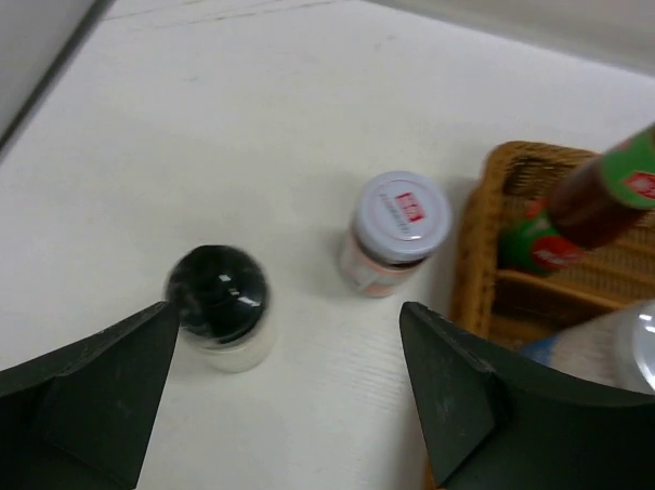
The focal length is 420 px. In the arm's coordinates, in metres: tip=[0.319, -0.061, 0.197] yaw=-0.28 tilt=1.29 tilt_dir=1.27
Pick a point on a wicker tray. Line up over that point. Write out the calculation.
Wicker tray: pixel (509, 307)
Going straight down, the gripper lands at: (274, 385)
Gap right in the image ≈ 0.185 m
Gap up in the image ≈ 0.057 m
Image right, in the arm's axes = (cos(yaw), sin(yaw)) = (cos(-0.28), sin(-0.28)) = (0.961, -0.276)
Image up, in the arm's axes = (-sin(yaw), cos(yaw)) = (0.276, 0.961)
Move = gap right * image right + gap up * image up = 0.185 * (0.961, -0.276) + 0.057 * (0.276, 0.961) = (0.194, 0.004) m
Goal = tip + move = (0.319, -0.061) + (0.194, 0.004) = (0.513, -0.057) m
Distance to move = sqrt(0.194^2 + 0.004^2) = 0.194 m
Lined up before moving (within 0.02 m)? 0.194 >= 0.02, so no
